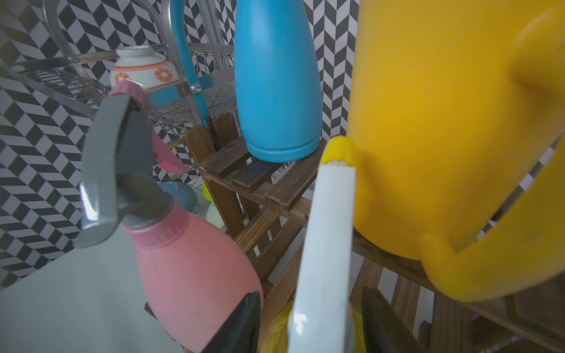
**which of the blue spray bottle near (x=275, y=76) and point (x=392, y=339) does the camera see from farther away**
the blue spray bottle near (x=275, y=76)

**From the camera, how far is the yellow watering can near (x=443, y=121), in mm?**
approx. 79 millimetres

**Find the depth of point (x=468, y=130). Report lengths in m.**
approx. 0.076 metres

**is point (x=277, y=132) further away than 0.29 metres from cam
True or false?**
false

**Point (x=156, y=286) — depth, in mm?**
approx. 129 millimetres

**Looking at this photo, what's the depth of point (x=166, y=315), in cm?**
approx. 13.8 centimetres

